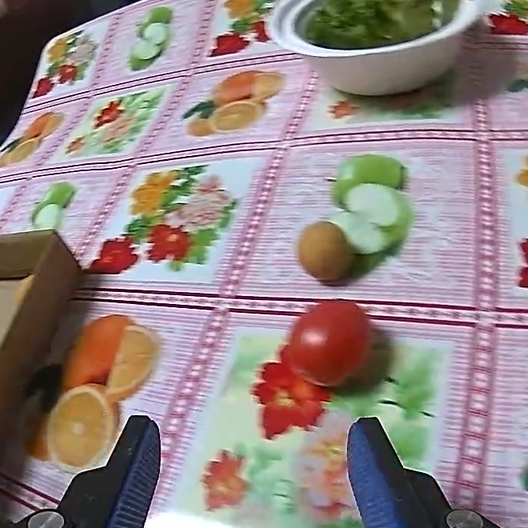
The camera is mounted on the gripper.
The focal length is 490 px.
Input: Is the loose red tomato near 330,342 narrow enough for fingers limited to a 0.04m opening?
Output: yes
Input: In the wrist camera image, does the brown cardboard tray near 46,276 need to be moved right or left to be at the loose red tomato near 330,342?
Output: right
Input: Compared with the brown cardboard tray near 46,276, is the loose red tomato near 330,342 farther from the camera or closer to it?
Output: closer
